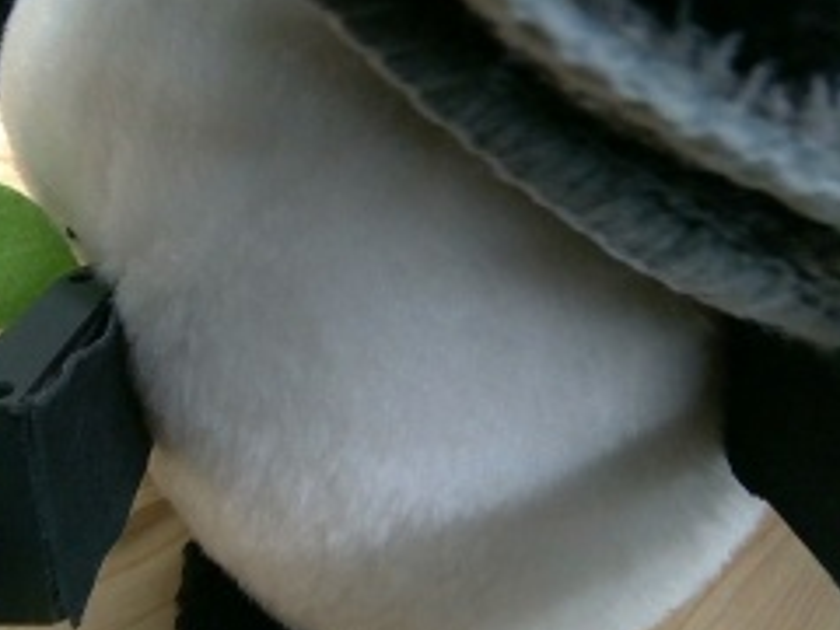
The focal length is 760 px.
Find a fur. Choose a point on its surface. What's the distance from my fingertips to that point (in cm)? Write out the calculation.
Where the fingertips would meet: at (418, 341), depth ≈ 11.4 cm
Fur: at (428, 386), depth ≈ 7.6 cm
Forward = object depth - fingertip depth = 7.6 - 11.4 = -3.8 cm
Right of the fingertips ≈ -0.2 cm
Down from the fingertips ≈ 0.2 cm
Straight-line distance = sqrt(forward^2 + right^2 + down^2) = sqrt((-3.8)^2 + (-0.2)^2 + 0.2^2) = 3.8 cm
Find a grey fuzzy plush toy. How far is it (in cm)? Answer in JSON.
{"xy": [498, 246], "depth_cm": 7.2}
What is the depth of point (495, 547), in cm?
8.0
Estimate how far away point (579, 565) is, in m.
0.082
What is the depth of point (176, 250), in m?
0.083
